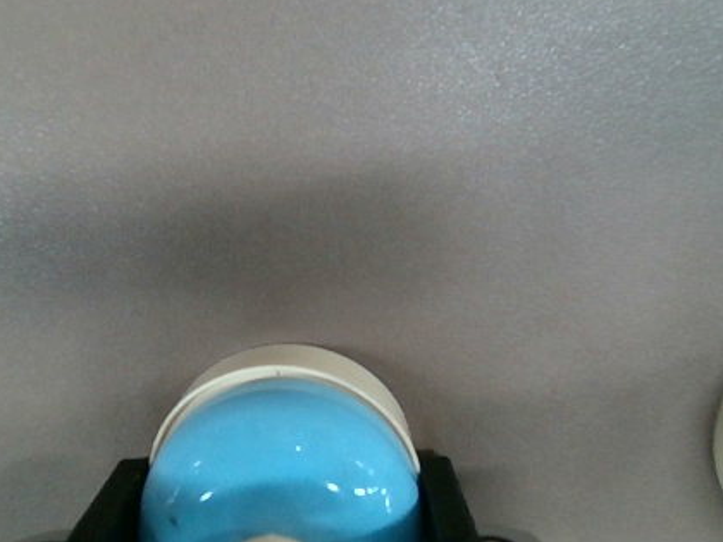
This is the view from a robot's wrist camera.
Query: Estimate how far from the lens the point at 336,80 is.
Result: 14.2 cm
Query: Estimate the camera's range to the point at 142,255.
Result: 15.0 cm
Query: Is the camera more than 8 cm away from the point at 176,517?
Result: yes
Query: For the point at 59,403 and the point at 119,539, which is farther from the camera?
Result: the point at 59,403
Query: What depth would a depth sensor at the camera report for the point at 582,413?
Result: 15.6 cm
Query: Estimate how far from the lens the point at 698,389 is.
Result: 15.4 cm
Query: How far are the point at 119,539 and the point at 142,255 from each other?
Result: 6.0 cm
